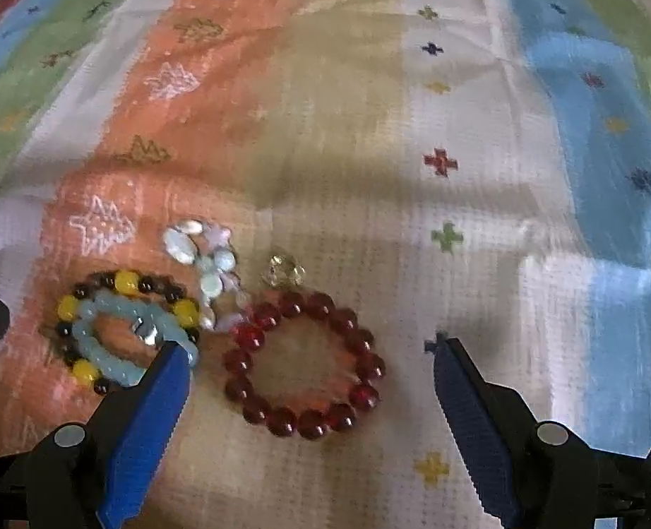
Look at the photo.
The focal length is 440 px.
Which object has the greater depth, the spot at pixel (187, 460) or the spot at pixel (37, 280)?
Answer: The spot at pixel (37, 280).
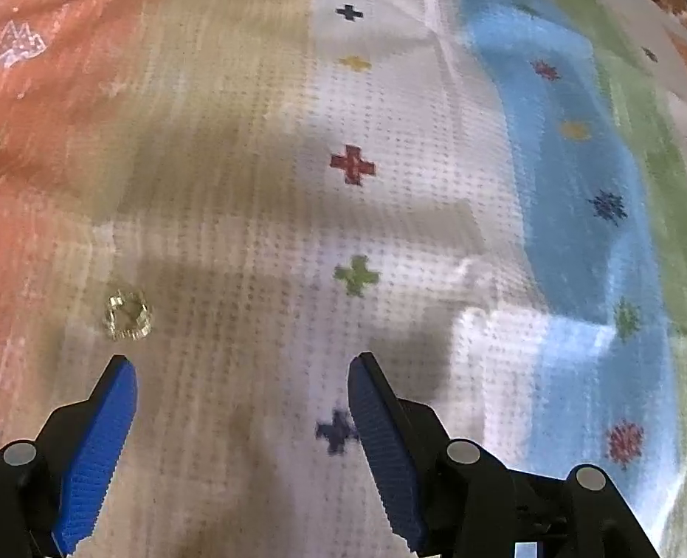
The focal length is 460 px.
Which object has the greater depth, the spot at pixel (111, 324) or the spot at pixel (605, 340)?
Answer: The spot at pixel (605, 340).
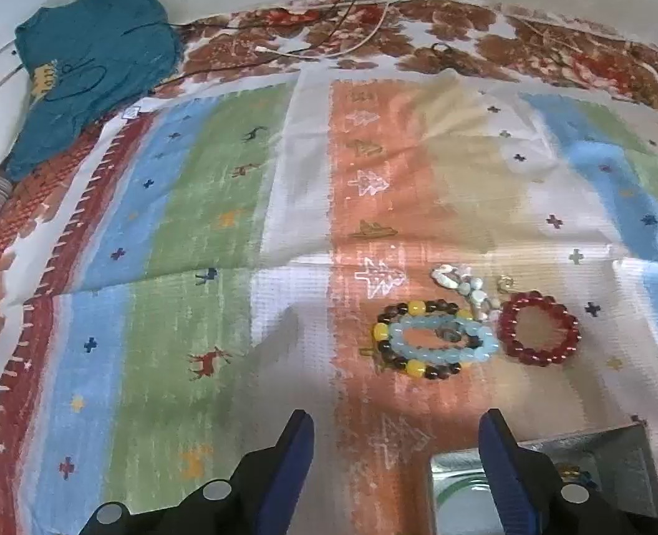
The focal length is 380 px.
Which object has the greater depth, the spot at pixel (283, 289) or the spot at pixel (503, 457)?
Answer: The spot at pixel (283, 289).
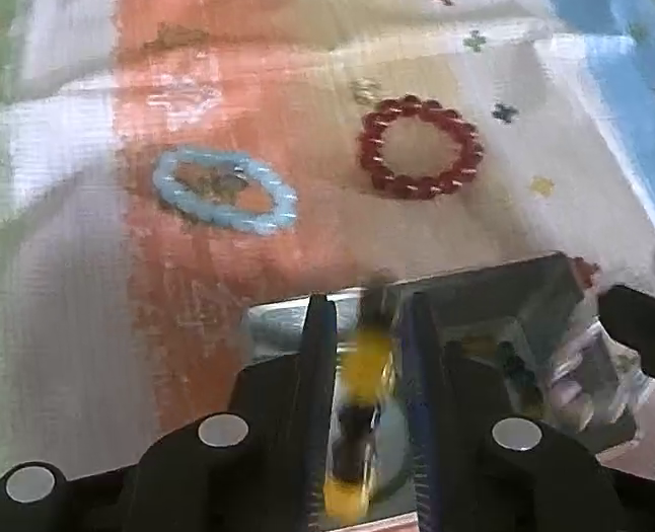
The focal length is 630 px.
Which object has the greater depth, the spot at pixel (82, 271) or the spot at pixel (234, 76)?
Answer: The spot at pixel (234, 76).
